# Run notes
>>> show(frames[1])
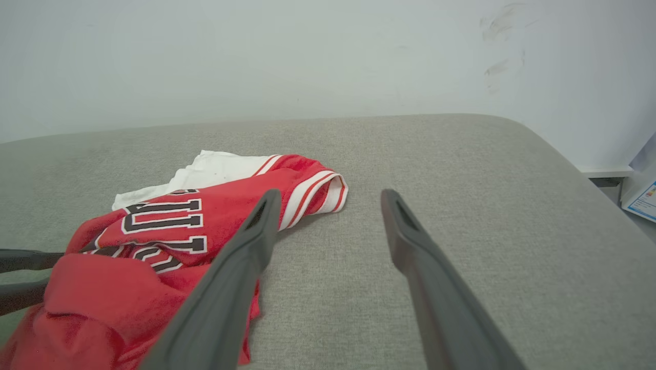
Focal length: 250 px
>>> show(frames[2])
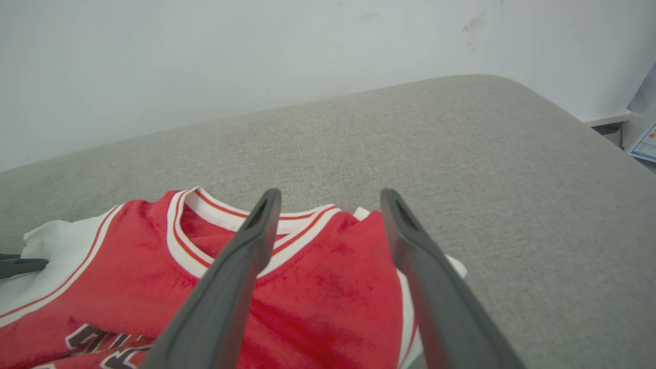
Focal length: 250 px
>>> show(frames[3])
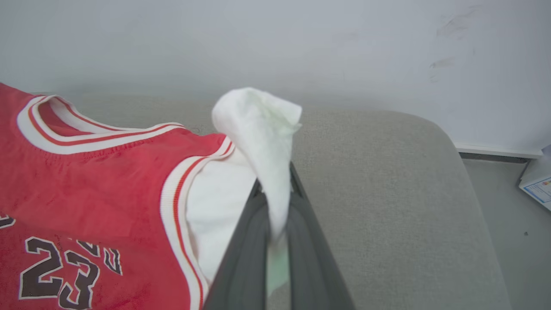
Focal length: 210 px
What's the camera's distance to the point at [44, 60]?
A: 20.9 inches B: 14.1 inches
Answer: A
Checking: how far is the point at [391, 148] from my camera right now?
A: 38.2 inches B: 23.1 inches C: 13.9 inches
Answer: C
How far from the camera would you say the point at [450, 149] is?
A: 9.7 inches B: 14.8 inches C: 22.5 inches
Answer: B
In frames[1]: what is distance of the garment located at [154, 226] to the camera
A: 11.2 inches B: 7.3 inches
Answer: B
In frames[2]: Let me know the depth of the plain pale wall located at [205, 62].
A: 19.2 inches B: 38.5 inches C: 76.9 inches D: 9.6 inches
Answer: A
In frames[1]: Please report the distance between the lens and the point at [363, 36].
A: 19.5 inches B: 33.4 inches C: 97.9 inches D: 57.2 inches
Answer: A
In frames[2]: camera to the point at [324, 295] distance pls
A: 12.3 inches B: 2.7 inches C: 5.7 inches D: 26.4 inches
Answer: C
